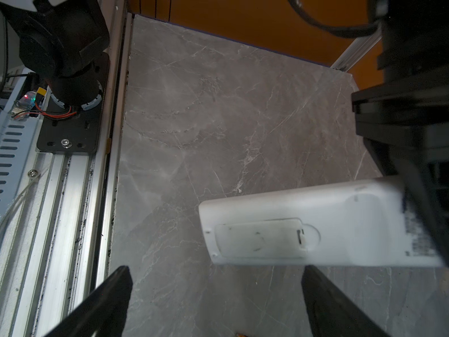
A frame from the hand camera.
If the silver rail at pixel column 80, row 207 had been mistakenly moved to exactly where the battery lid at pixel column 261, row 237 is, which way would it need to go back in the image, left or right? left
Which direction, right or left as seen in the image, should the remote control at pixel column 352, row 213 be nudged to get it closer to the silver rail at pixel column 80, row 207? left
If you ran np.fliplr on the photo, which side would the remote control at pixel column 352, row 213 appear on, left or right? left
